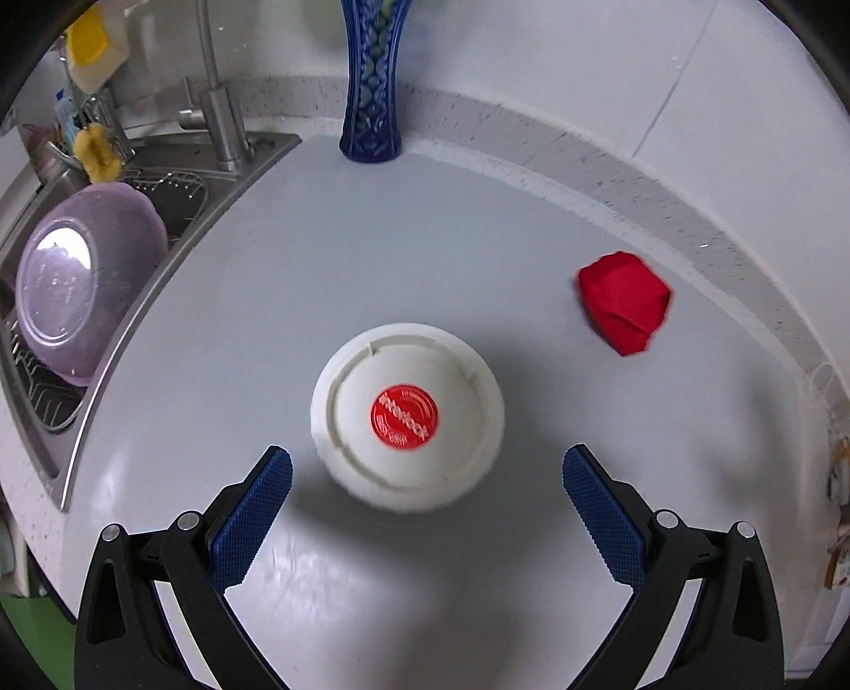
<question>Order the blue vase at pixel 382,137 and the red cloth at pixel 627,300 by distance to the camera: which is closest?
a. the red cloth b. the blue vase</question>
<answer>a. the red cloth</answer>
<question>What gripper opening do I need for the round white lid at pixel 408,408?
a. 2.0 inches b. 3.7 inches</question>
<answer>b. 3.7 inches</answer>
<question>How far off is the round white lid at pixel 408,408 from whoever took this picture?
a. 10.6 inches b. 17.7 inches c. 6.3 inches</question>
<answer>c. 6.3 inches</answer>
